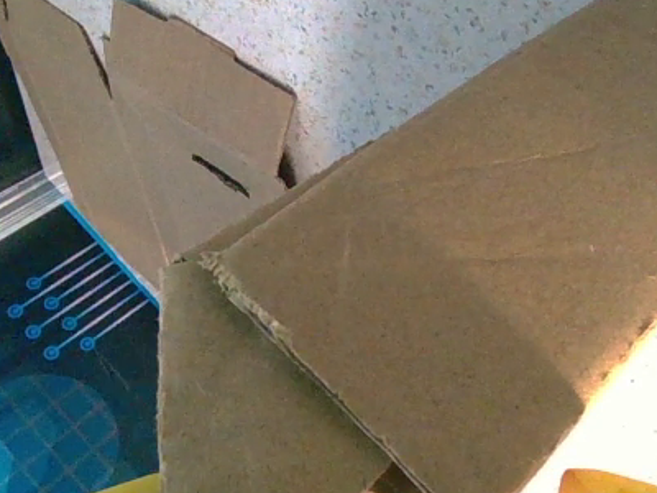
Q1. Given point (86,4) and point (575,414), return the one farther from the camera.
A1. point (86,4)

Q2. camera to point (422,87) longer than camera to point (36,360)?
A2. no

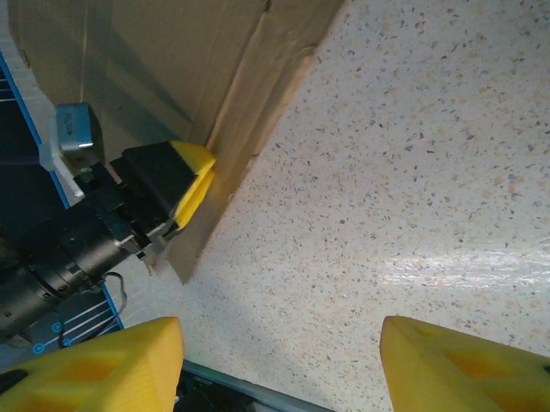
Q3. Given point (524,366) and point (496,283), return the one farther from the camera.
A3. point (496,283)

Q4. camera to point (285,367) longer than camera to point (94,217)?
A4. yes

